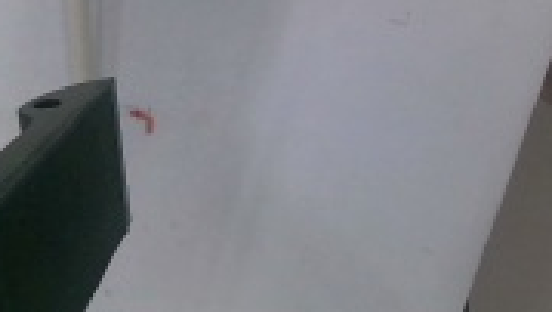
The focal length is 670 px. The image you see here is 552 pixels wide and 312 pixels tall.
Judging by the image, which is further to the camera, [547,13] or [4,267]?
[547,13]

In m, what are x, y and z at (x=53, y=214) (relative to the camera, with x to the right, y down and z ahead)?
(-0.028, 0.007, 0.087)

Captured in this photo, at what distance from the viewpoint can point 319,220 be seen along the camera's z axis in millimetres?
271

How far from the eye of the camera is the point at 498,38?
0.245 meters

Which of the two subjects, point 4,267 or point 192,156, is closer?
point 4,267

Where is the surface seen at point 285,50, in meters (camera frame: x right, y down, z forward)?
(0.004, -0.039, 0.246)

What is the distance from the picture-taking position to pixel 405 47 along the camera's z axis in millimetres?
246

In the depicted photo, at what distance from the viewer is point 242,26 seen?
0.795 ft

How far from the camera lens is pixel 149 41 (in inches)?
9.61

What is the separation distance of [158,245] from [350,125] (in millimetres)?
90

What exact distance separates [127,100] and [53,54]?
0.031 metres

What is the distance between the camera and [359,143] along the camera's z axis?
26.0 cm

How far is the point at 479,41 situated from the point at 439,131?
0.124 ft

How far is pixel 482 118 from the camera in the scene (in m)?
0.257

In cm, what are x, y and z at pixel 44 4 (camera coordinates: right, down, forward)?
(-8.1, -5.4, 23.9)

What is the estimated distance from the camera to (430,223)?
273 millimetres

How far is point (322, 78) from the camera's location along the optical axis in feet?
0.820

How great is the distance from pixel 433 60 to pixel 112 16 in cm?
11.9

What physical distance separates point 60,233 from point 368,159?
0.608 ft

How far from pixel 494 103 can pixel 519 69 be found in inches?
0.63
